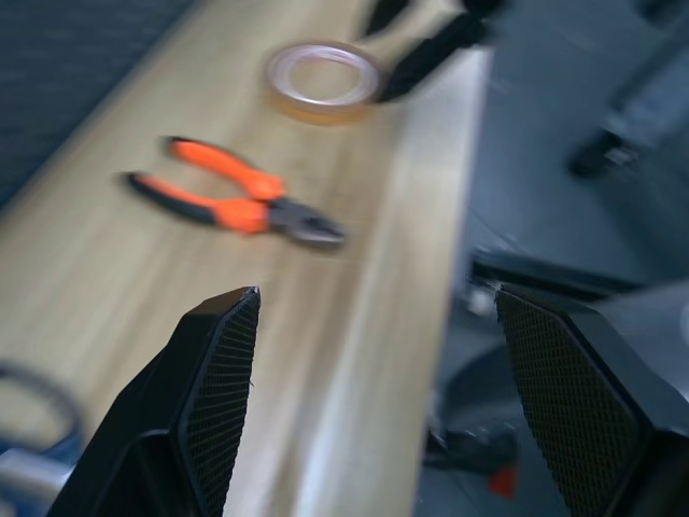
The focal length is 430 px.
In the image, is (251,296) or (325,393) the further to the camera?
(325,393)

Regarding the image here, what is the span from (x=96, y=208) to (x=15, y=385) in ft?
0.36

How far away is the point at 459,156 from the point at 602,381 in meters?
0.28

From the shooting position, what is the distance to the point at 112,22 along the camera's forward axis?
299 mm

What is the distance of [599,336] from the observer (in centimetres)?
7.2

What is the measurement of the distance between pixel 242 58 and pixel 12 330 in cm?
26.4

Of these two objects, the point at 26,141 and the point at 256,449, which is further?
the point at 26,141

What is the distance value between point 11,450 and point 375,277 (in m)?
0.20

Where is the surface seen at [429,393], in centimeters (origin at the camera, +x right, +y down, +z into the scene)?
(4.5, 7.1, 22.5)

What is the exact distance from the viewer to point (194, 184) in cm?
28.0

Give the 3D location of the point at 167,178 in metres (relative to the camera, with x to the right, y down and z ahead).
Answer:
(-0.118, -0.055, 0.281)

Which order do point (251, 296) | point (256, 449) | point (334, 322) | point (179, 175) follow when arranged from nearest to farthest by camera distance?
point (251, 296)
point (256, 449)
point (334, 322)
point (179, 175)

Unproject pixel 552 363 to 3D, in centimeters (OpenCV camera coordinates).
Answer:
(3.9, 1.9, 7.9)

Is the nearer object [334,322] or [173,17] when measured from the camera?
[334,322]

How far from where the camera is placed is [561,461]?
7.5cm

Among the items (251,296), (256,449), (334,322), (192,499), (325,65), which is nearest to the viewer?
(192,499)

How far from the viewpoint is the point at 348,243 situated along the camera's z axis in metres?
0.27

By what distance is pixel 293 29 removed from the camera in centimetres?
38.6

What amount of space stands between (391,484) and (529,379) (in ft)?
0.46

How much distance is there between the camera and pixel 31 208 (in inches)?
10.25

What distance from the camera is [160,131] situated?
0.996 ft

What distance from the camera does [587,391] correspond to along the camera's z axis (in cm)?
6.8

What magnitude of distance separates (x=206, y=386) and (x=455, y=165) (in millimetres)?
285
